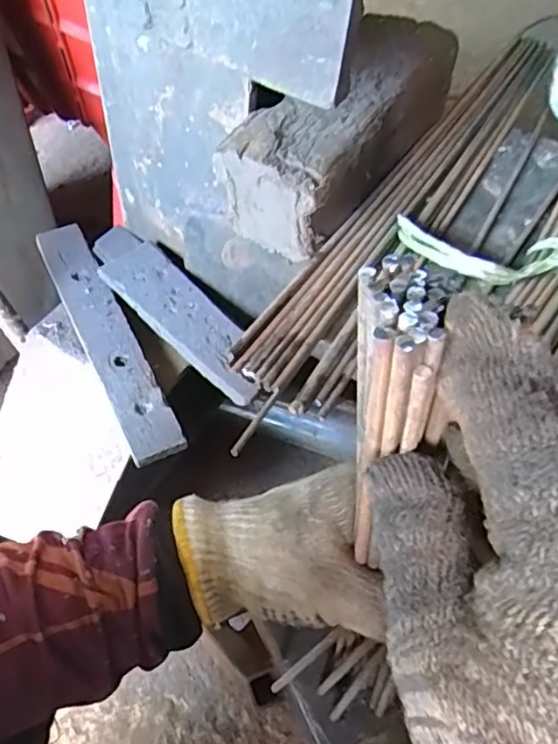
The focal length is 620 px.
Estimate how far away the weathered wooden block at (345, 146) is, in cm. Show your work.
Edge pixels: (434, 23), (234, 231)
Real size ~ 22.9 cm
Size in pixels = sqrt((434 - 234)**2 + (231 - 23)**2) = 289 px
Distance = focal length * real size / size in pixels = 620 * 22.9 / 289 = 49.1 cm
